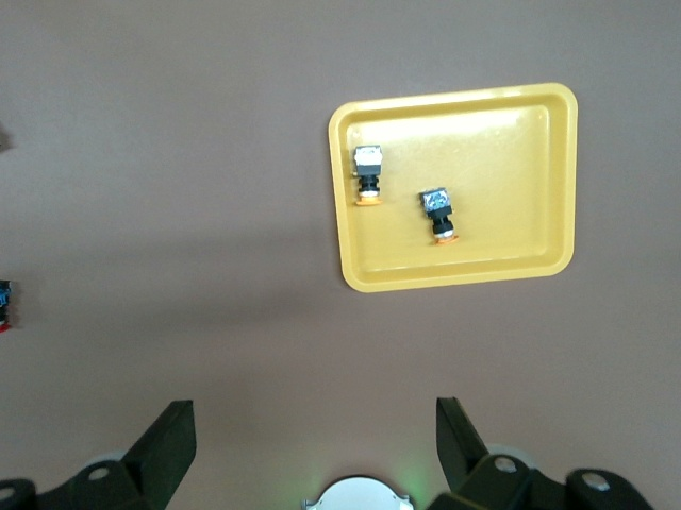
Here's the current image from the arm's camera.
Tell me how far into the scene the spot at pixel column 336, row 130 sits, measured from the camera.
55.0 cm
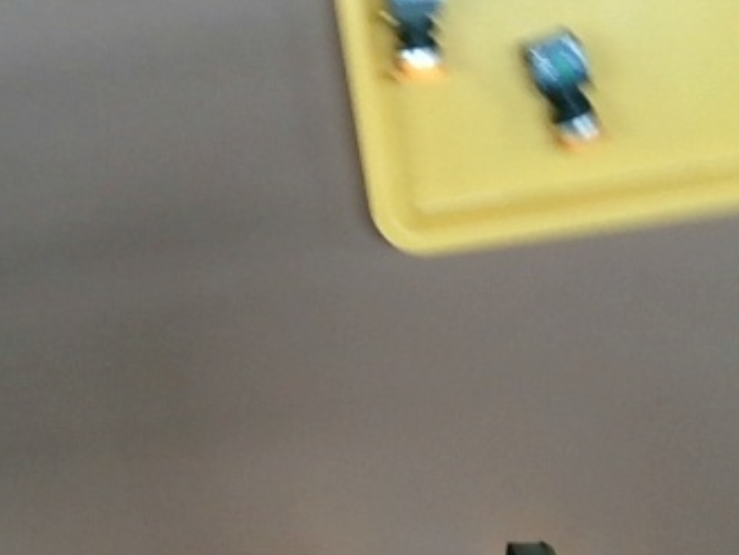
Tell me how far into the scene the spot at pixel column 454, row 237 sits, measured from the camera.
63.9 cm
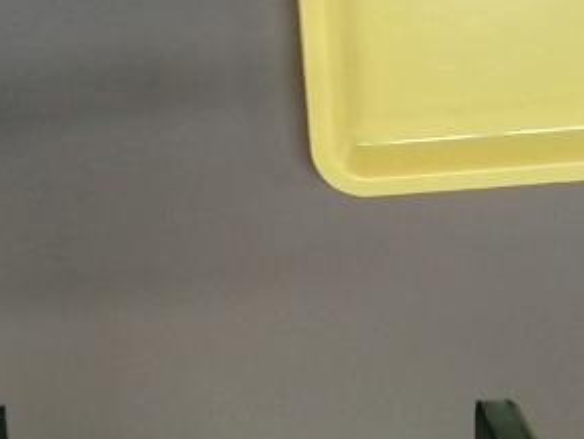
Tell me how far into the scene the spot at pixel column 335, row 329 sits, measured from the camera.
60.7 cm
